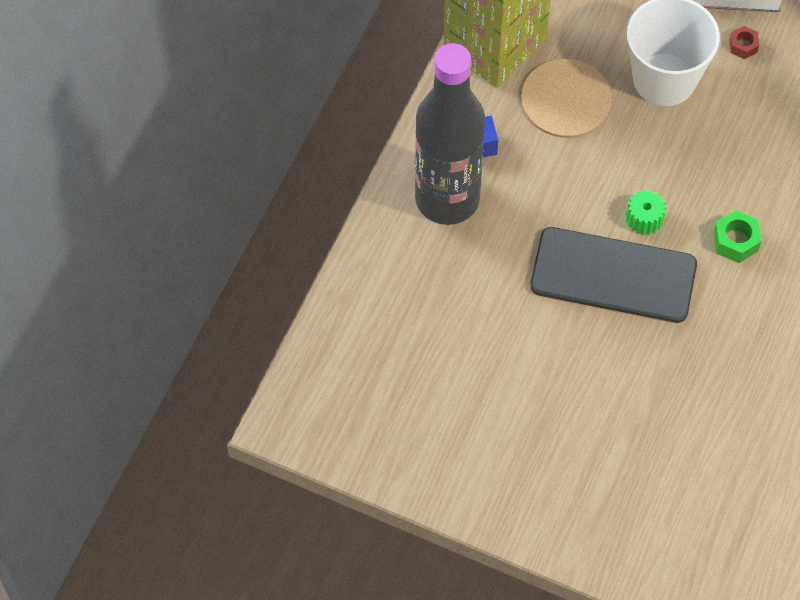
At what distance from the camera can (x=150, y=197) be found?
8.387ft

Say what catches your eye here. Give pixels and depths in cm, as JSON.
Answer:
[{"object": "bottle", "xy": [449, 142], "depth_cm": 188.9}, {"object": "phone", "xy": [614, 274], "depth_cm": 198.3}]

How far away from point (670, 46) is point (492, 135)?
0.202m

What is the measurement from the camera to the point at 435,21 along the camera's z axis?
3198mm

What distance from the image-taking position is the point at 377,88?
314.6 cm

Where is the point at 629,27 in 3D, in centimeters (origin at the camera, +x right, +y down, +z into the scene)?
(21.1, -25.0, 202.3)

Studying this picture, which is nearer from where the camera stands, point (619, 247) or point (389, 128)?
point (619, 247)

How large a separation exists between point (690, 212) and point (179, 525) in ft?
3.475

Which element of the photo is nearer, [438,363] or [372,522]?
[438,363]

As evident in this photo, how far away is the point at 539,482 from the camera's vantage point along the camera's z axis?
190.1 cm

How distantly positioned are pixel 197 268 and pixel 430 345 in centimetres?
93.6

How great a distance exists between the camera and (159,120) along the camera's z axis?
2482mm

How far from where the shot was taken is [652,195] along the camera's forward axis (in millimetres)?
2002

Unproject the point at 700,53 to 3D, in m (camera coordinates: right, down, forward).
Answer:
(0.281, -0.231, 2.061)

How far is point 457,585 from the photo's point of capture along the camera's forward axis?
2809mm

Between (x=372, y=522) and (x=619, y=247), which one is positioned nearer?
(x=619, y=247)

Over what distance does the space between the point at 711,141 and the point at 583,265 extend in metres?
0.184

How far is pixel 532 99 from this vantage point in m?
2.072
